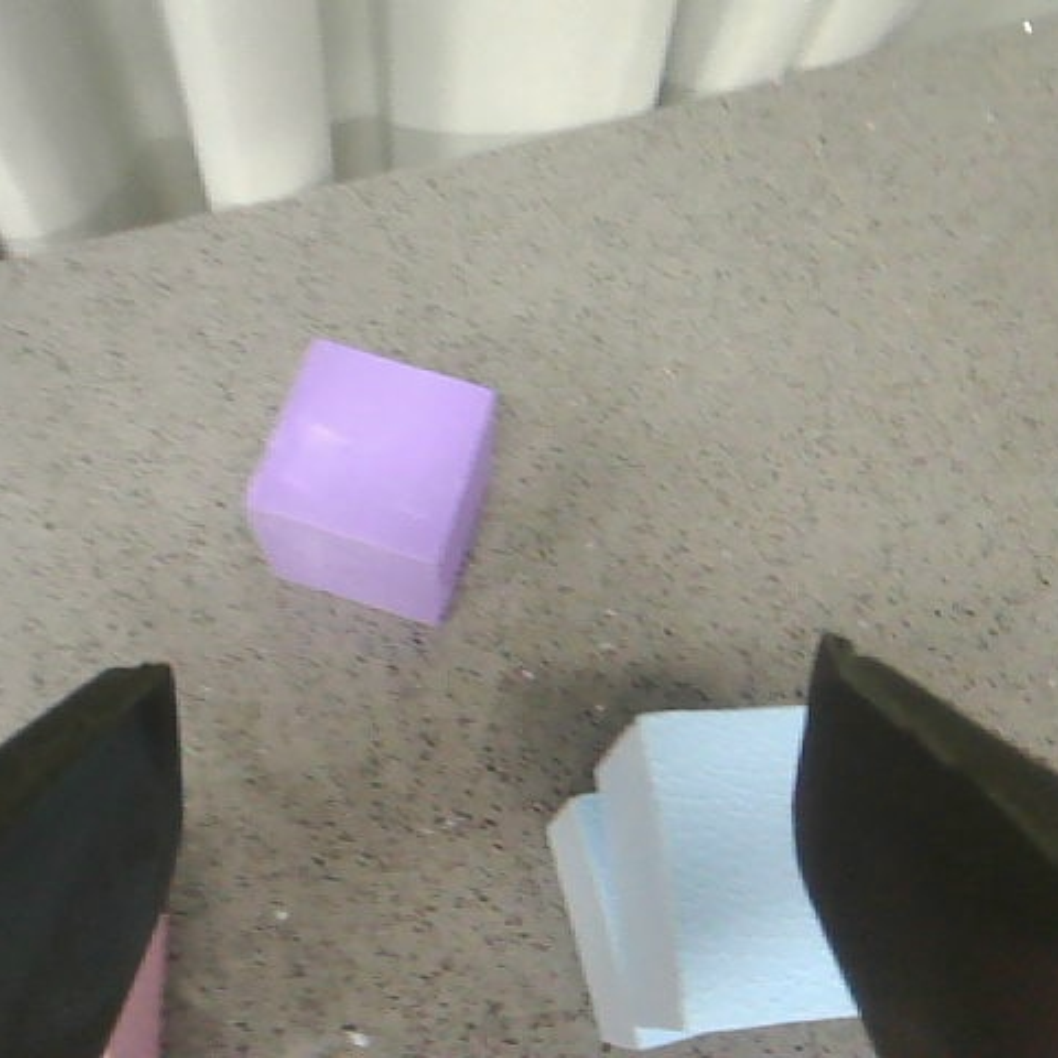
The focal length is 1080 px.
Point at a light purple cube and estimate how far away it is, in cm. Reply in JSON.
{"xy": [366, 486], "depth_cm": 30.9}
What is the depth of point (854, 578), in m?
0.371
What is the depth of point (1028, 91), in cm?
46.9
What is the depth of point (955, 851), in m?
0.083
